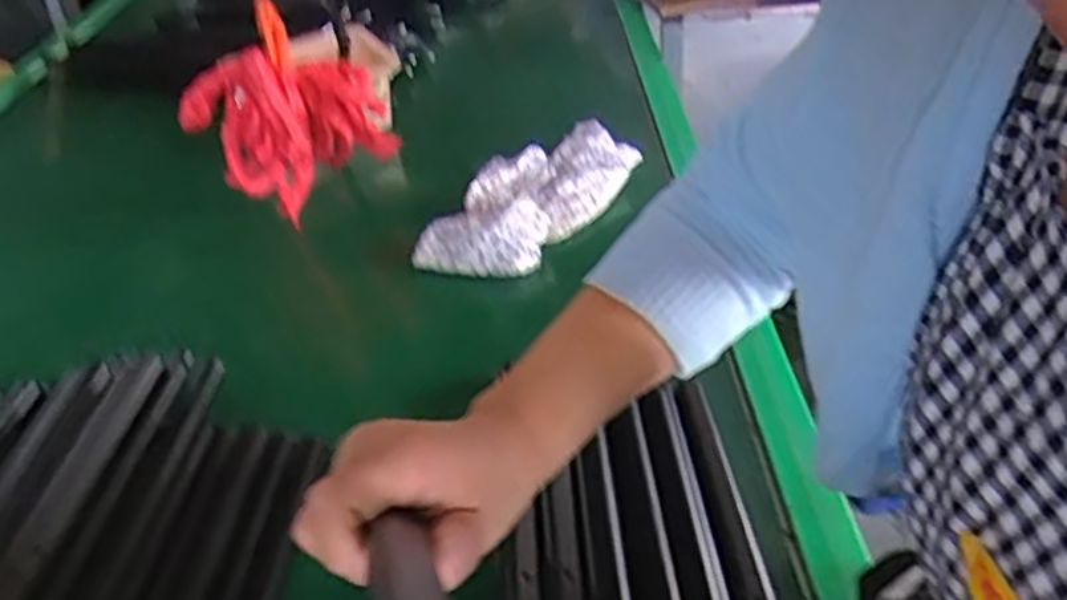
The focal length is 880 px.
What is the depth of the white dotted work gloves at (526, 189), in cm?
93.0
